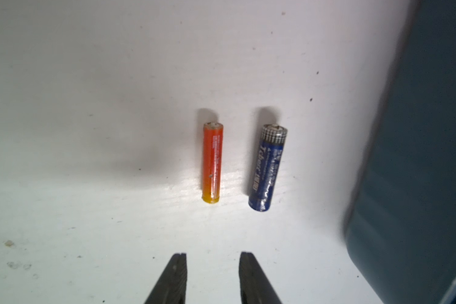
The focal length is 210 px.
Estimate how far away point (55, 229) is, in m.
0.12
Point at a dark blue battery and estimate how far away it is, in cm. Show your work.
Location: (273, 133)
Edges: (256, 210), (276, 124)
Apparent span = √((276 - 256)² + (210 - 124)²) = 88 px
Real span ≈ 4.8 cm
Depth = focal length · real span / apparent span = 210 · 4.8 / 88 = 11.5 cm
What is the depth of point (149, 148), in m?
0.11
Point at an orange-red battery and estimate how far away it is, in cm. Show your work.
Location: (212, 128)
Edges: (211, 203), (213, 122)
Apparent span = √((213 - 211)² + (203 - 122)²) = 81 px
Real span ≈ 4.3 cm
Depth = focal length · real span / apparent span = 210 · 4.3 / 81 = 11.1 cm
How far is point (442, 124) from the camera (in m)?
0.09
